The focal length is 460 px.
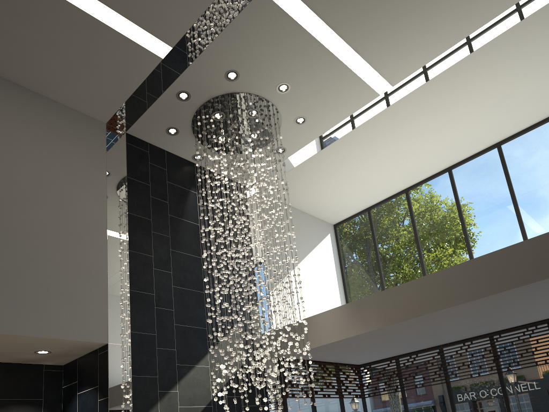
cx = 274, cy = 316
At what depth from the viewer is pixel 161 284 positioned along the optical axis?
634 cm

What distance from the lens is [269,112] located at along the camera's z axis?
21.5 ft

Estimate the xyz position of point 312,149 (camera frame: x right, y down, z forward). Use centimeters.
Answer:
(61, -270, 748)

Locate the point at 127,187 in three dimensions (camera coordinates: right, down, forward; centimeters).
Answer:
(-203, -178, 637)

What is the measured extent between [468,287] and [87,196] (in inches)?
192

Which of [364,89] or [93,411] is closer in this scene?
[93,411]

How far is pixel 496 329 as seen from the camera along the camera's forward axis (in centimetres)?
730

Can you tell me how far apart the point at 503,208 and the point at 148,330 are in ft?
19.7

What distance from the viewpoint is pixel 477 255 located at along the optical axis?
7.86 metres

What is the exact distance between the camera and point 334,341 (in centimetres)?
685

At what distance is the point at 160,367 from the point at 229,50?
395 centimetres

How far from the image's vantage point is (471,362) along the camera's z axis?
7.66m

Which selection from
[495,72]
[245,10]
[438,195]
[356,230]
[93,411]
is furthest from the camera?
[356,230]

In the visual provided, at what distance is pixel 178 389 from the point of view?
6076mm

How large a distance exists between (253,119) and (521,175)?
4460 millimetres

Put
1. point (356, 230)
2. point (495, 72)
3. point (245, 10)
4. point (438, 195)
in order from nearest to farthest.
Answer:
point (245, 10), point (495, 72), point (438, 195), point (356, 230)

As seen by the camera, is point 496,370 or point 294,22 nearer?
point 294,22

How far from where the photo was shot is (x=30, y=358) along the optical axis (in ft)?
19.0

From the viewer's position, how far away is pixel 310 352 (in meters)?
7.43

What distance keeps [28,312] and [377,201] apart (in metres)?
6.84

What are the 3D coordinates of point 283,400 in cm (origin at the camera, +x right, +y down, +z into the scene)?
(15, 133, 739)

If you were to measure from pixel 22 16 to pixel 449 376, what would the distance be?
7.60 meters

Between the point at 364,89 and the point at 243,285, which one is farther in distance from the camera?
the point at 364,89
